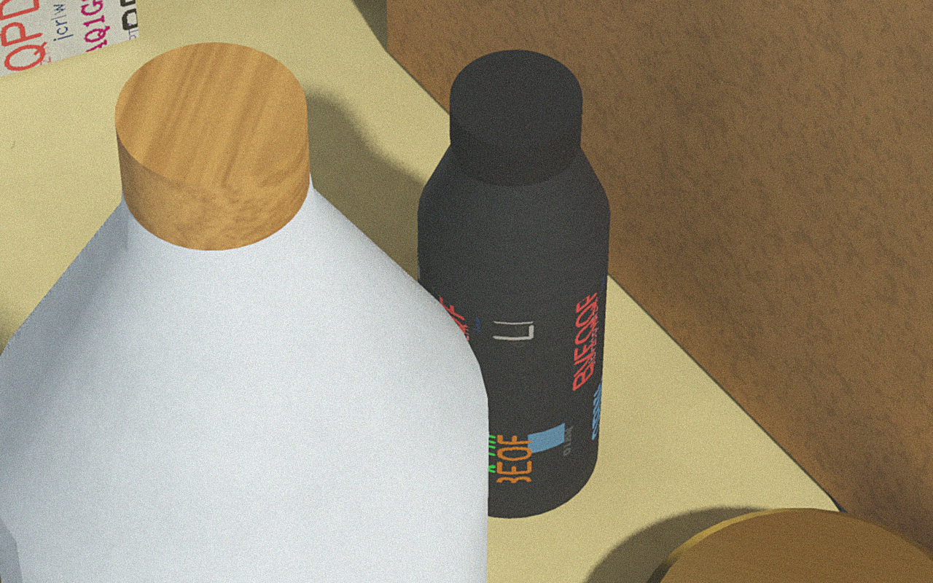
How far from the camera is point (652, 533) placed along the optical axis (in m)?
0.89

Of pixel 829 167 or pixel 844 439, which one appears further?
pixel 844 439

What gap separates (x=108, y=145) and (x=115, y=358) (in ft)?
1.31

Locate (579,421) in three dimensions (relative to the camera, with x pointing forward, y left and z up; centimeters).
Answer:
(87.8, -2.7, -3.2)

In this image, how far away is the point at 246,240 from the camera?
565mm

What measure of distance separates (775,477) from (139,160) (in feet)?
1.24

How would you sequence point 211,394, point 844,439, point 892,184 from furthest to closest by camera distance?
point 844,439
point 892,184
point 211,394

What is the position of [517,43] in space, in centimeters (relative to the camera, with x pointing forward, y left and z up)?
(92.6, -1.3, 6.4)

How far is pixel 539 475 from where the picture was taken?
0.89 m

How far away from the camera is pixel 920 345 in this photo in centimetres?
82.5

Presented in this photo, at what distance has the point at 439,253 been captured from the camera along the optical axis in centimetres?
83.2

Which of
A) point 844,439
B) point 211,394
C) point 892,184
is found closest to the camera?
point 211,394

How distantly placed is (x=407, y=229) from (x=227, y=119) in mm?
396

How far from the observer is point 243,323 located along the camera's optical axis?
0.57 m

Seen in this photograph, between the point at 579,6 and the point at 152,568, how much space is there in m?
0.33

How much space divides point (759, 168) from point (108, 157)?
0.21 m

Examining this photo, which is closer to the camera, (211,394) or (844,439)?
(211,394)

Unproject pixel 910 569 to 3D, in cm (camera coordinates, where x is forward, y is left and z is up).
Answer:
(84.2, -10.4, -6.5)

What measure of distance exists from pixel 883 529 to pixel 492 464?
3.86 inches

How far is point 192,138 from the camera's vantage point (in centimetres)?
55.9

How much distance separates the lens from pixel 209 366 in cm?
57.7

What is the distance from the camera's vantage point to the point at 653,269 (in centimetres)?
92.2

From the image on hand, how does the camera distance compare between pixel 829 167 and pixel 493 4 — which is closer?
pixel 829 167
